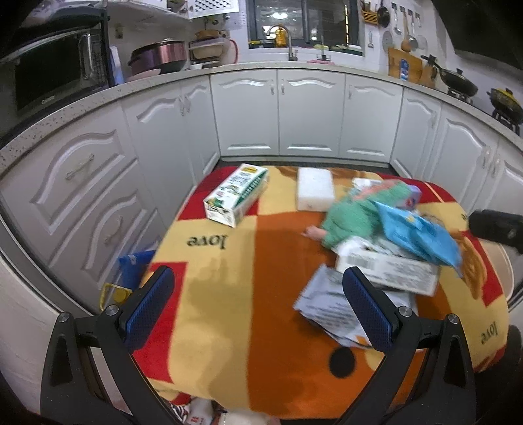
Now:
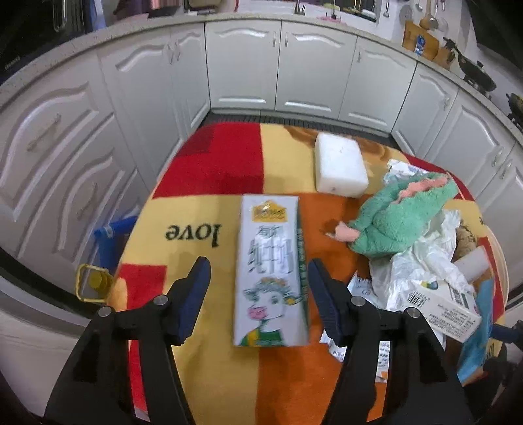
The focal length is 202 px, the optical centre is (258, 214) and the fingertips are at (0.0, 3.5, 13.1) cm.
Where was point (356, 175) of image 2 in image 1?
[325, 193]
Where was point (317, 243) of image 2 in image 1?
[298, 244]
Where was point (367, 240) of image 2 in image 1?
[332, 235]
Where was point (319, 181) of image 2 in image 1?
[298, 202]
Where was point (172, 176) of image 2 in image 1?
[190, 206]
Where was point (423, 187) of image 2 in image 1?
[373, 191]
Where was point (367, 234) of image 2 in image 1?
[332, 231]
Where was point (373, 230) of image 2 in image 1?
[335, 227]
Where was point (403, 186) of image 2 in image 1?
[359, 193]
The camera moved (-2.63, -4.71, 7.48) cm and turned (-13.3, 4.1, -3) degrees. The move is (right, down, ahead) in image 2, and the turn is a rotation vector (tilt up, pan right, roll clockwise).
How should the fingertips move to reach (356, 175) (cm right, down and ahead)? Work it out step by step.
Same point in image 1: (325, 193)
Lens distortion: too large to triangulate
Depth by eye ≈ 19.6 cm
Right of the camera ≈ 10.5 cm
Down from the camera ≈ -4.2 cm
Offset = (right, down, depth) - fingertips = (10.5, -4.2, 19.6) - (0.0, 3.5, 13.1) = (10.5, -7.7, 6.5) cm
Would closing now pinch that exact spot? no
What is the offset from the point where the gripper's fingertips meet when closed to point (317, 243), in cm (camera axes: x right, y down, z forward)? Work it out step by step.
Same point in image 1: (298, 244)
Lens distortion: small
Without the rotation = (298, 244) rotated by (13.3, -4.1, 3) degrees = (282, 198)
Parallax in y = 198 - 243 = -45 px
Pixels from centre = 198 - 214 = -16 px
Depth = (focal length · move down - pixels from centre · move ahead) / parallax = (202 · (-4.71) - (-16) · 7.48) / (-45) = (-951.42 - (-119.68)) / (-45) = -831.74 / (-45) = 18.5 cm
Right of the camera ≈ 5.6 cm
Down from the camera ≈ 2.8 cm
Offset = (right, down, depth) - fingertips = (5.6, 2.8, 18.5) - (0.0, 3.5, 13.1) = (5.6, -0.7, 5.4) cm
Would closing now pinch that exact spot? no
